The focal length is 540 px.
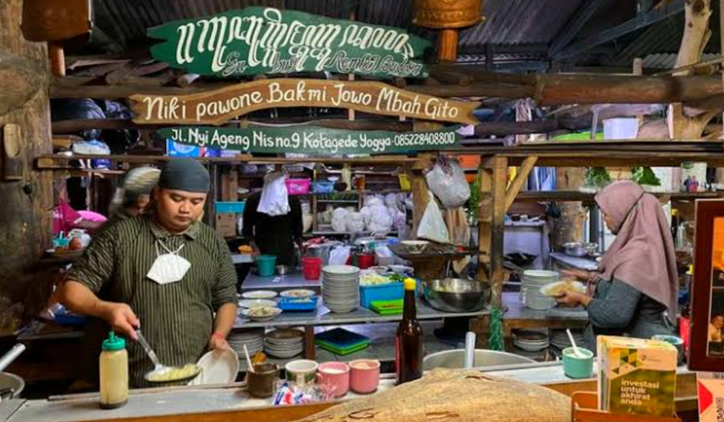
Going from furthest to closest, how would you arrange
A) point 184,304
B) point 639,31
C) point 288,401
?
1. point 639,31
2. point 184,304
3. point 288,401

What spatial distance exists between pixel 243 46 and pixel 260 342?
2623mm

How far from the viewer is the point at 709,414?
1.32 m

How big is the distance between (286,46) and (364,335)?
9.04 feet

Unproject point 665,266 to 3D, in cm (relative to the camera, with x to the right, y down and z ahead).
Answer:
(185, 34, 330)

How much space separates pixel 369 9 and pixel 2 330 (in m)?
5.66

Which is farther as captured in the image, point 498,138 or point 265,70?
point 498,138

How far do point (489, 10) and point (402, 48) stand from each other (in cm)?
286

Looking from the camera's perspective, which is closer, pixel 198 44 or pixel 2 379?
pixel 2 379

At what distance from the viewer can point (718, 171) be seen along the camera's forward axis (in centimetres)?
692

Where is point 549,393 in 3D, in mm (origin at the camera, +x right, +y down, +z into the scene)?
(510, 496, 1474)

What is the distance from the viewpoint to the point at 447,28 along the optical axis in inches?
113

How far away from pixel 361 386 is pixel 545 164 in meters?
3.28

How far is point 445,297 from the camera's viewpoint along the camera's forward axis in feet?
14.6

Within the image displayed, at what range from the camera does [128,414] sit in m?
1.85

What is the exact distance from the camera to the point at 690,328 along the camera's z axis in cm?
137

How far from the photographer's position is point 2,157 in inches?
172

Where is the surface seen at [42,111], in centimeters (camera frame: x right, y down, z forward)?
(-286, -89, 484)

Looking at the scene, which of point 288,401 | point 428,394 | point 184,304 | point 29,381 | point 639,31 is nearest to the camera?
point 428,394

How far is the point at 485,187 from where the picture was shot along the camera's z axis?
4.71 meters

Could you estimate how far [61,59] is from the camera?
2.33 meters

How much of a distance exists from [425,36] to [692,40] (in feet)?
11.7

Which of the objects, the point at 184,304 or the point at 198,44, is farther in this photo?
the point at 198,44
